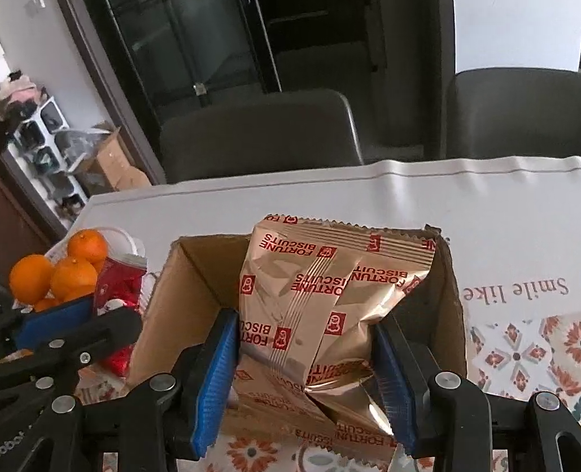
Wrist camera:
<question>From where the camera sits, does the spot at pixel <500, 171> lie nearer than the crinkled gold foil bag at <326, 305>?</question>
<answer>no</answer>
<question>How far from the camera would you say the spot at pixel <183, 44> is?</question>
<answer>1302 mm</answer>
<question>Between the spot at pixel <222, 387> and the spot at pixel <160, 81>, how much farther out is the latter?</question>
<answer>1360 mm</answer>
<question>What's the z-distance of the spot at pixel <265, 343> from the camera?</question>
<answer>105 mm</answer>
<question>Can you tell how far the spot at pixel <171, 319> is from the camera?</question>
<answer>291 mm</answer>
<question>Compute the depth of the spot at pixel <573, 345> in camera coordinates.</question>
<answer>278 mm</answer>
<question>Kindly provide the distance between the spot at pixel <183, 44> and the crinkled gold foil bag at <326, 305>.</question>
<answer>1548 mm</answer>
